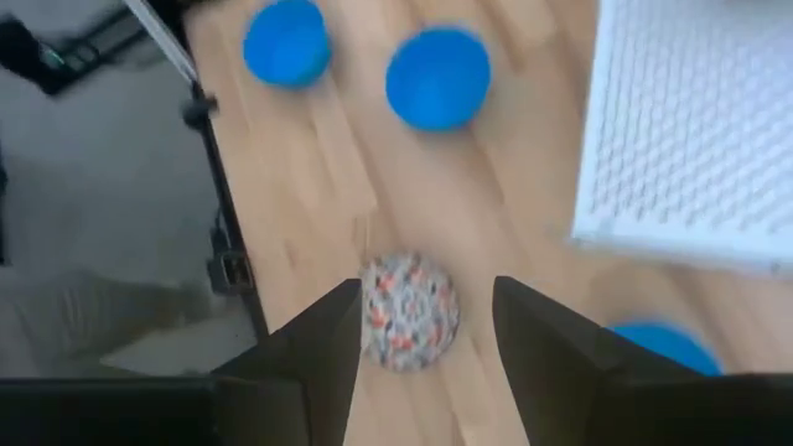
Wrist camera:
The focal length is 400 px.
**Question:** After spinning the image half a turn, is the blue mini bowl at (659, 336) on the right-hand side?
**Answer:** no

**Question:** If an object at the centre and the blue mini bowl at (659, 336) were listed from right to left, would the blue mini bowl at (659, 336) be listed before or after the centre object?
**Answer:** before

